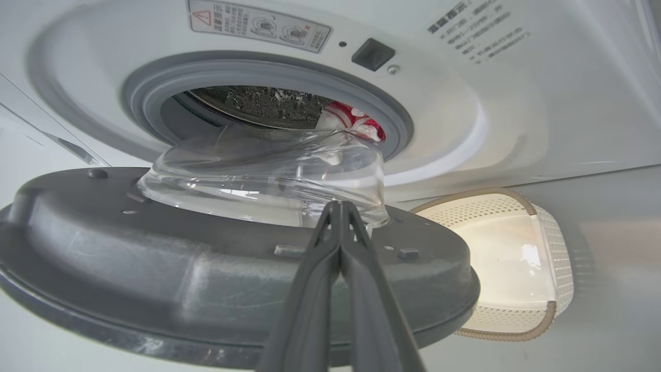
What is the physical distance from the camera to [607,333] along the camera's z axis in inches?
12.95

